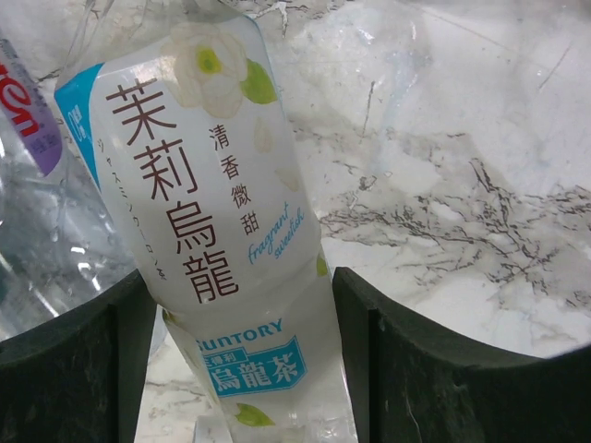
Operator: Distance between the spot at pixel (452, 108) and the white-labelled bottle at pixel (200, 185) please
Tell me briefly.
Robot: 13.1 centimeters
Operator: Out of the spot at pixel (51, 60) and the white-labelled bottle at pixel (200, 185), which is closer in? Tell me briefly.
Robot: The white-labelled bottle at pixel (200, 185).
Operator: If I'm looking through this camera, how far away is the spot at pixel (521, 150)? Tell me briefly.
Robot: Roughly 19.7 centimeters.
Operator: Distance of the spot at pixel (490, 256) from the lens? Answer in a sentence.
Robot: It's 21.8 centimeters away.
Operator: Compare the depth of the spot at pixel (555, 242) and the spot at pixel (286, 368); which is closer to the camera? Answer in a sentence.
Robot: The spot at pixel (286, 368) is closer.
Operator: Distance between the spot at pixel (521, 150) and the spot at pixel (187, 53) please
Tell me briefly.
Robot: Around 16.8 centimeters, point to point.
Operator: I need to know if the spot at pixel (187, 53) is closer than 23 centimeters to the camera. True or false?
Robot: true
